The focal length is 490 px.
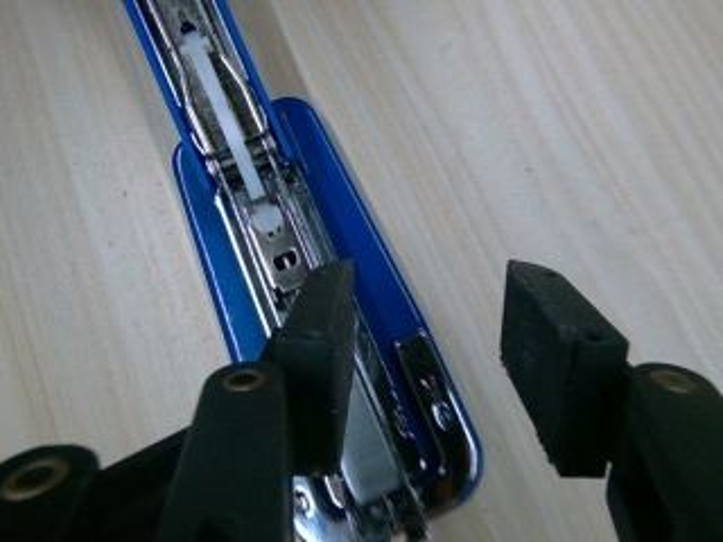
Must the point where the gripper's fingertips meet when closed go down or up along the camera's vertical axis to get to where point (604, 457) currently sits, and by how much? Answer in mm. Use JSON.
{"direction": "down", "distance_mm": 23}

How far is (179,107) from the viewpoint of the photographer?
0.136 metres

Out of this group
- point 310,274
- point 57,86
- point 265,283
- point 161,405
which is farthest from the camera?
point 57,86

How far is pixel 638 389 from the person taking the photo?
0.065 meters

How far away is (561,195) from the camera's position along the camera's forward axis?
0.157 metres

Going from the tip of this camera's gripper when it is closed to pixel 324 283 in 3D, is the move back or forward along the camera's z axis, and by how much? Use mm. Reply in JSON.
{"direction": "back", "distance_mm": 20}

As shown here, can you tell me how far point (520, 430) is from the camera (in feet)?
0.478

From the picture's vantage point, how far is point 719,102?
16.0 centimetres

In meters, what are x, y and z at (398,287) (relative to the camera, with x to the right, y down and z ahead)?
(0.011, 0.005, 0.146)

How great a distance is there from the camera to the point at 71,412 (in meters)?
0.154

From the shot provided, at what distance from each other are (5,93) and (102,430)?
119 millimetres

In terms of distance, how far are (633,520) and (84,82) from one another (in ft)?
0.646

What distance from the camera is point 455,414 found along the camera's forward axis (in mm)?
133

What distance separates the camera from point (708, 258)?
0.151m

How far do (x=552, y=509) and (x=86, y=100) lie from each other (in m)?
0.199

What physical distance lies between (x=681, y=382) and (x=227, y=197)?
0.362 feet

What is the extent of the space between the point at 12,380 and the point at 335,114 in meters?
0.132

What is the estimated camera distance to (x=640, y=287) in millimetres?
151

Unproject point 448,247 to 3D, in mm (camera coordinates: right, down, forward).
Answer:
(28, -8, 156)

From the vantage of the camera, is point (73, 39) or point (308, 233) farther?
point (73, 39)

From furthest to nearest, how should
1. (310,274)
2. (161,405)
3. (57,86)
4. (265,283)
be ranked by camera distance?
(57,86), (161,405), (265,283), (310,274)

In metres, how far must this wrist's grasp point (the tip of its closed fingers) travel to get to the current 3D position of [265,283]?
0.043

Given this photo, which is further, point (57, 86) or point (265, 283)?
point (57, 86)

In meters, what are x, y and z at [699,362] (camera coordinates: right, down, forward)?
(0.105, 0.028, 0.146)

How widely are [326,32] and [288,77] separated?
0.022 m

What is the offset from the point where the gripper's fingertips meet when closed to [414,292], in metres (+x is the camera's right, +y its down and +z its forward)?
(0.002, 0.000, 0.043)
